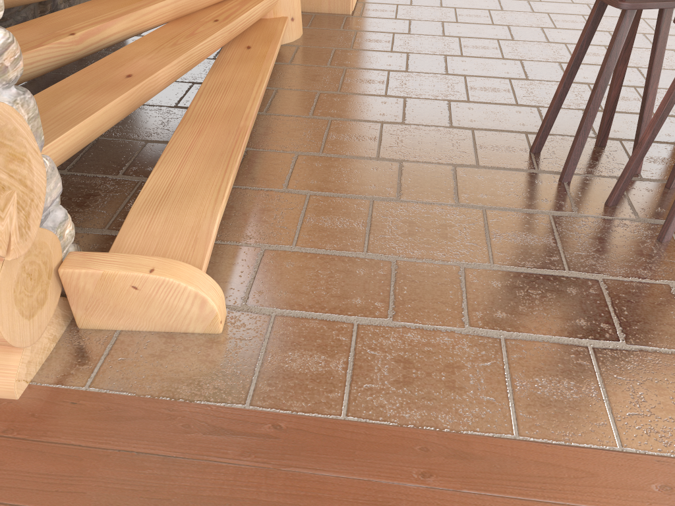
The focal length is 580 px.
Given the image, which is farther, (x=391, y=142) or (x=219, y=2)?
(x=219, y=2)

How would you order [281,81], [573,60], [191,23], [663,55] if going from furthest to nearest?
[281,81] → [191,23] → [573,60] → [663,55]

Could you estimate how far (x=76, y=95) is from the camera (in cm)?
249

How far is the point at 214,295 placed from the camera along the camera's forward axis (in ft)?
6.49

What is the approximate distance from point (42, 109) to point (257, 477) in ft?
5.59

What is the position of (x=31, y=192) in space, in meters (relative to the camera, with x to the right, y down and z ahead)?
(-0.86, -0.17, 1.64)

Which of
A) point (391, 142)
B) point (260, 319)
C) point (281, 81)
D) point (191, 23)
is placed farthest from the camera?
point (281, 81)

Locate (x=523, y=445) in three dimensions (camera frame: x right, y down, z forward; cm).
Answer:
(55, 57, 172)

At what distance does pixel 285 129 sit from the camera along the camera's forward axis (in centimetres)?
329

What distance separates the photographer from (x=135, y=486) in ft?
5.21

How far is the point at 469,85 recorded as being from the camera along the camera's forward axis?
3855 mm

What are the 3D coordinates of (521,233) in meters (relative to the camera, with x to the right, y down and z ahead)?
(0.81, -0.09, 2.56)

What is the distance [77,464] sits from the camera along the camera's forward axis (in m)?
1.64

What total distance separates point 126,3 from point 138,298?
6.67ft

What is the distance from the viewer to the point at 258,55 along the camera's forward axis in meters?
3.65

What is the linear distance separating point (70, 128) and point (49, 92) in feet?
1.39

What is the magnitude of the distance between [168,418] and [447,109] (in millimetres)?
2545

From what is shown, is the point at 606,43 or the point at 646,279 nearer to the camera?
the point at 646,279

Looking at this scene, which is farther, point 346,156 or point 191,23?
point 191,23

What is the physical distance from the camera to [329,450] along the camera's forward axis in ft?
5.54

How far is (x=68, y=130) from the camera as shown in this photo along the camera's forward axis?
2.20 metres

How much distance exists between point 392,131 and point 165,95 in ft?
4.72

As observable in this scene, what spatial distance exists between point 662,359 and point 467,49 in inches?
121
